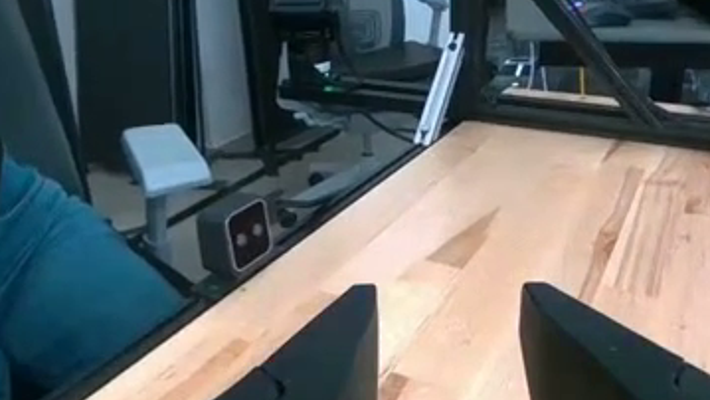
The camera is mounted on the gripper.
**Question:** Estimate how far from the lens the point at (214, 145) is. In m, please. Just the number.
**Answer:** 2.77

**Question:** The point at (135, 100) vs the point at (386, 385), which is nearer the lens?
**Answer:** point at (386, 385)

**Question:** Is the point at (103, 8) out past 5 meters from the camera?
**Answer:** no

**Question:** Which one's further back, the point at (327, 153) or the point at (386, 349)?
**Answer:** point at (327, 153)

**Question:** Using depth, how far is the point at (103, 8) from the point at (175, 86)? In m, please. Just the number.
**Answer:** 0.39

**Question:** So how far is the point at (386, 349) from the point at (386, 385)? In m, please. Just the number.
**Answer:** 0.03

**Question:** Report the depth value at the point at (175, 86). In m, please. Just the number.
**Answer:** 2.53

